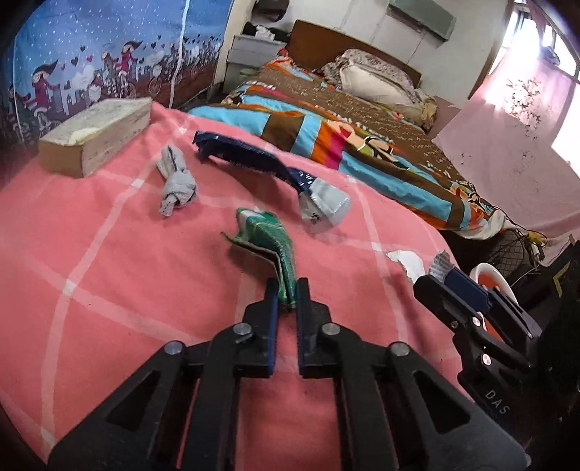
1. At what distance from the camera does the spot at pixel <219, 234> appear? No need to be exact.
141 millimeters or so.
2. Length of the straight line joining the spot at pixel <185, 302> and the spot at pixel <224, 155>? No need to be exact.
Close to 134 millimeters.
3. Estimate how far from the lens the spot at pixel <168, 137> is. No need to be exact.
195 millimeters or so.
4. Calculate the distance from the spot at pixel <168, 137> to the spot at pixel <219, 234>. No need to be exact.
It comes to 138 millimeters.
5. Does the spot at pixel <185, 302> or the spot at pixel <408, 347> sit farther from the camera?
The spot at pixel <185, 302> is more distant.
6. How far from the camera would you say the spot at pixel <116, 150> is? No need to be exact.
Close to 163 millimeters.
